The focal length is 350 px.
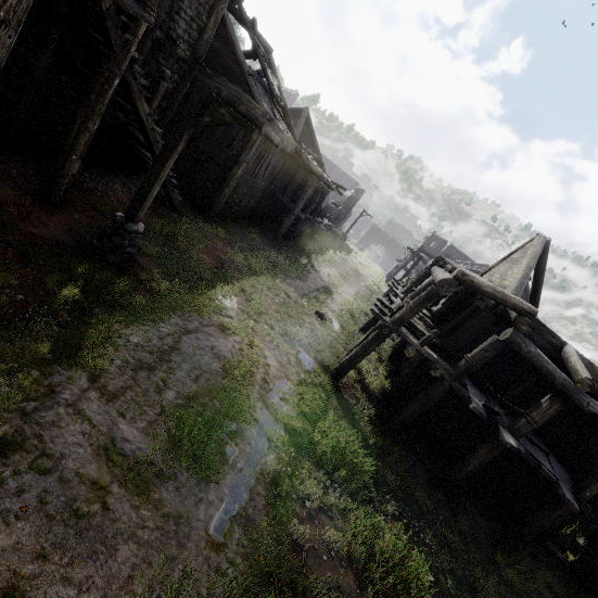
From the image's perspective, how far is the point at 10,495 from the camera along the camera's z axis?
12.7 feet

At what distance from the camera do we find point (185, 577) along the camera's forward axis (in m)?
4.06

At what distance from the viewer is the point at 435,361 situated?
10514 millimetres

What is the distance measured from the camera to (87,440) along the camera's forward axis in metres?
4.84

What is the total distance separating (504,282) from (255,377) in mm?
11292

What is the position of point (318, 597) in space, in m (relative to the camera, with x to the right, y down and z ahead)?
(0.30, 4.29, 5.21)

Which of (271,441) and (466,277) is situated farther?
(466,277)

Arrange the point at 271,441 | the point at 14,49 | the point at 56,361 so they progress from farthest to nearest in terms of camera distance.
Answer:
the point at 14,49 → the point at 271,441 → the point at 56,361

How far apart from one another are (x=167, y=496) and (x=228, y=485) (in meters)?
1.02

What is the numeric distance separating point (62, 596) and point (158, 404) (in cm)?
278

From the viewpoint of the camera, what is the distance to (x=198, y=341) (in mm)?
8236

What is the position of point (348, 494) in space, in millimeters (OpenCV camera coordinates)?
(1145, 4390, 8009)

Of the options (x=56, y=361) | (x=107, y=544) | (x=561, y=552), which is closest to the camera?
(x=107, y=544)

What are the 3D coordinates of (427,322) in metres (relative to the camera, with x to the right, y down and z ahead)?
(5.57, 1.01, 14.84)

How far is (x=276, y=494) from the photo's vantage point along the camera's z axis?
620 centimetres

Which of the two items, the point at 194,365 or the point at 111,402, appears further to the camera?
the point at 194,365

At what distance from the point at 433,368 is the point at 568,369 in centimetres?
403

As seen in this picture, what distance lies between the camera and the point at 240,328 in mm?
9996

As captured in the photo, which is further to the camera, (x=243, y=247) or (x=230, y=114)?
(x=243, y=247)

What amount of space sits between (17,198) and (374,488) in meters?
11.1

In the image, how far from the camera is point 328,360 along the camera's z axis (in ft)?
39.2

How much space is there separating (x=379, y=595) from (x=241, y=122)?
30.7 ft

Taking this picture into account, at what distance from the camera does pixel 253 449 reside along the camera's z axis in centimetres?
661
